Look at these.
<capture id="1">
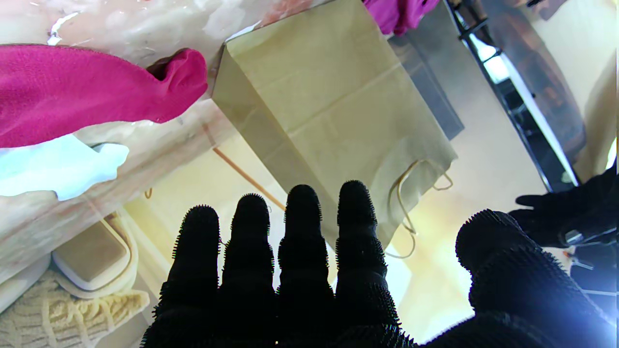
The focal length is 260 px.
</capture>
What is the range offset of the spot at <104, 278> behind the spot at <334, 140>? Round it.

21 cm

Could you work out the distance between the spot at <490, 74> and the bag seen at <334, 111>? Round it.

100 cm

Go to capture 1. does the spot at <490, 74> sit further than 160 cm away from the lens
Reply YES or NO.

NO

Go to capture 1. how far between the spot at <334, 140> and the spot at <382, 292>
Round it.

22 cm

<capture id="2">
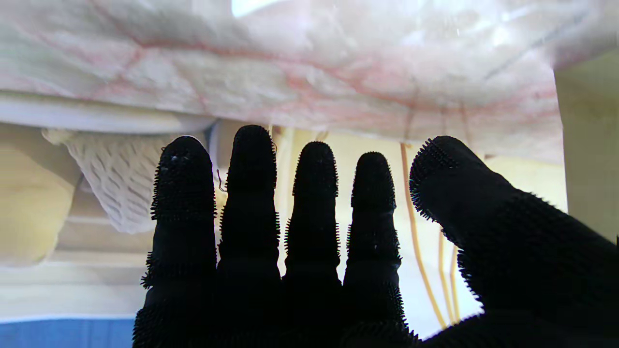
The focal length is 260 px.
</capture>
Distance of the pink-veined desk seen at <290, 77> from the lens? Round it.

29 cm

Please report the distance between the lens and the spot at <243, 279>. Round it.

8 cm

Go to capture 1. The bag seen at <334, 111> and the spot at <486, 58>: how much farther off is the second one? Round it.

91 cm

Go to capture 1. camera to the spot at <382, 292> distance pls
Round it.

9 cm

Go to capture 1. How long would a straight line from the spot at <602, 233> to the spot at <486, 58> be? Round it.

120 cm

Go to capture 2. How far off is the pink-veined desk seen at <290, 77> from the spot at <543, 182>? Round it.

73 cm

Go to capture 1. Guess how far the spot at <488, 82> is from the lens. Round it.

98 cm

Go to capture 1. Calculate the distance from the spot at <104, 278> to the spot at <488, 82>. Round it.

129 cm

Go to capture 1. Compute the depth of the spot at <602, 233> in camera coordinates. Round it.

30 cm

